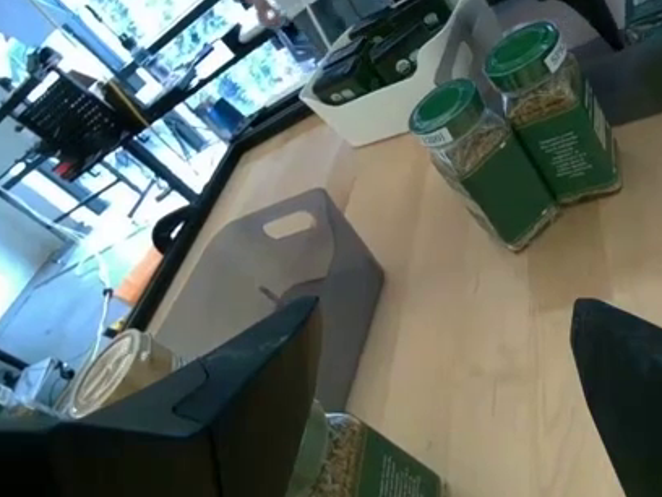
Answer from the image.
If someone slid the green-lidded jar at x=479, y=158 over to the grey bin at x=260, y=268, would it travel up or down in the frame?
Down
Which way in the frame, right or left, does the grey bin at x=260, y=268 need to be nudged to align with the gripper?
Right
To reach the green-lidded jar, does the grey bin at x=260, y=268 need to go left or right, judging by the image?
Right
